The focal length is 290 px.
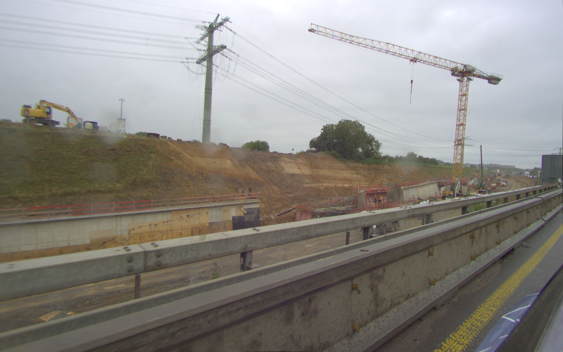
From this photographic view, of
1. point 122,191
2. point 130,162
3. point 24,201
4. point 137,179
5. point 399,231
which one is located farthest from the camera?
point 130,162

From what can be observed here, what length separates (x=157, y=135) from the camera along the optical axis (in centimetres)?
5529

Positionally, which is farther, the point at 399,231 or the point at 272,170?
the point at 272,170

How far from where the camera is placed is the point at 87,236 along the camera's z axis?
102 ft

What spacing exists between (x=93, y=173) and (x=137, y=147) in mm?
9534

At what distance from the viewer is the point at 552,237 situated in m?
6.86

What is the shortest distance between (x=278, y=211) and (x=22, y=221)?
3976cm

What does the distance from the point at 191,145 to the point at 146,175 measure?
76.4 ft

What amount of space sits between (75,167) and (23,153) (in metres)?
6.02

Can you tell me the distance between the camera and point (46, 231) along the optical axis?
2916cm

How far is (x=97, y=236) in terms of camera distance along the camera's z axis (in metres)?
31.7

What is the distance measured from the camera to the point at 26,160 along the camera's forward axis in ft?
117

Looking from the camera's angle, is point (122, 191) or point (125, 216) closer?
point (125, 216)

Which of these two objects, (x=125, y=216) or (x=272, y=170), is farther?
(x=272, y=170)

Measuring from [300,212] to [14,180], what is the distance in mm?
39689

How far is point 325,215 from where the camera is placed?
52271mm

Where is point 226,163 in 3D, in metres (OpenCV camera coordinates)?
(-11.66, -2.09, 66.26)

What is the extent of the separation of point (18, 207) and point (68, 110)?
926 inches

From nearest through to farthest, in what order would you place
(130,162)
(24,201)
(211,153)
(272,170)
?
(24,201)
(130,162)
(211,153)
(272,170)

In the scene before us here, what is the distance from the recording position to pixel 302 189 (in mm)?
75964

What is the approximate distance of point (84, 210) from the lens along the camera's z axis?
33123mm

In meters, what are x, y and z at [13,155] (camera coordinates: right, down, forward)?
(-32.19, -2.02, 35.43)

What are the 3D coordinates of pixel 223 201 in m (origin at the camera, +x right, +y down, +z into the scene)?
(-7.71, 3.93, 41.13)
